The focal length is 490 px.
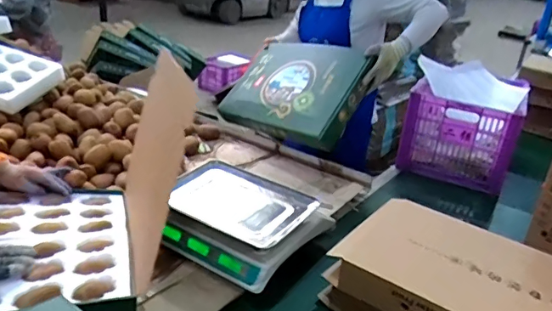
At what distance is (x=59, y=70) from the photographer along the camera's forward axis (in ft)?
4.65

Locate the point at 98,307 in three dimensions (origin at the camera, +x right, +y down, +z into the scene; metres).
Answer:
(-0.284, 0.242, 0.790)

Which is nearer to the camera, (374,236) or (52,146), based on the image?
(374,236)

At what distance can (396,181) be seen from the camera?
1543 millimetres

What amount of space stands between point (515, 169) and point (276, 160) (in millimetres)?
1096

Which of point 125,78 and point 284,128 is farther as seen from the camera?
point 125,78

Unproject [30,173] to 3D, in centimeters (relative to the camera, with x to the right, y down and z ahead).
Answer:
(-52.2, 3.9, 105.0)

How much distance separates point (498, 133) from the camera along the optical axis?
1.46 metres

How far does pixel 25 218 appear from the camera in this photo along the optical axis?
3.219ft

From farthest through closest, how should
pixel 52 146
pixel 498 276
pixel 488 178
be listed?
1. pixel 488 178
2. pixel 52 146
3. pixel 498 276

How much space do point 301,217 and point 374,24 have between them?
614mm

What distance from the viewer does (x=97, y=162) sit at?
1286mm

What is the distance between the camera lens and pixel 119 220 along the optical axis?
1.04 m

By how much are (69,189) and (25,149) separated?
0.23m

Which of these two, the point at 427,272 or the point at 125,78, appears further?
the point at 125,78

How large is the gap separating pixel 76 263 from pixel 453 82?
4.423 feet

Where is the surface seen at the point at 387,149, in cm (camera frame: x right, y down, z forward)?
(64.0, -3.2, 283.1)

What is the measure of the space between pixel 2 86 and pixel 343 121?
0.91 m

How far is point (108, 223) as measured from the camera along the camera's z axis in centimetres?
102.5

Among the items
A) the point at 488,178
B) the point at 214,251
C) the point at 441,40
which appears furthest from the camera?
the point at 441,40

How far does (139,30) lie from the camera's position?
2.79 meters

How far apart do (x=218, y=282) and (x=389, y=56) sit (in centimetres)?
74.1

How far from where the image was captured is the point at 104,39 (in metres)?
2.73
